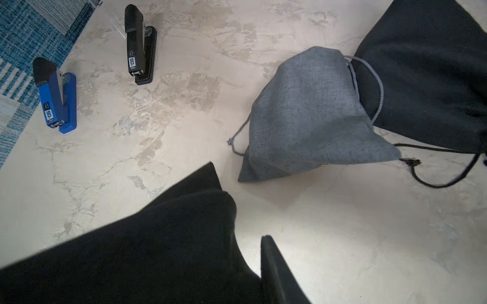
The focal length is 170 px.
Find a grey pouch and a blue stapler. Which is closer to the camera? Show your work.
Grey pouch: at (312, 128), depth ≈ 22.9 cm
Blue stapler: at (56, 84), depth ≈ 36.9 cm
Compare the depths: 22.9 < 36.9
Closer: grey pouch
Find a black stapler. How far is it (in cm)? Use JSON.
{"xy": [141, 35], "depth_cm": 37.3}
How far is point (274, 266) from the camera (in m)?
0.071
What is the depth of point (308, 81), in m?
0.262
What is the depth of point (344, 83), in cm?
24.9
